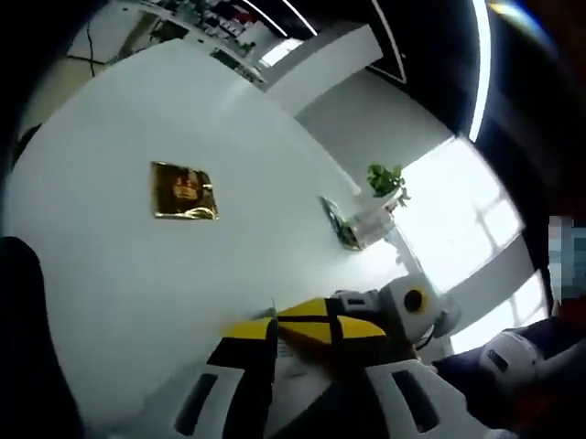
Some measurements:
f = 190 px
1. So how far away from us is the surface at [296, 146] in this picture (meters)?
0.622 meters.
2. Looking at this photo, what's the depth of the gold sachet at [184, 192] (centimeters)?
14.7 centimeters.
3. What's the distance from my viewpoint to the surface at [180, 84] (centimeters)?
22.9 centimeters.
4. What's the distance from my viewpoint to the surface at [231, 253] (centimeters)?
15.9 centimeters.
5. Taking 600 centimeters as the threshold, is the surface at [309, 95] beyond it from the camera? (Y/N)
N.
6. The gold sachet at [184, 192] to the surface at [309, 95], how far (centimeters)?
317.7 centimeters.
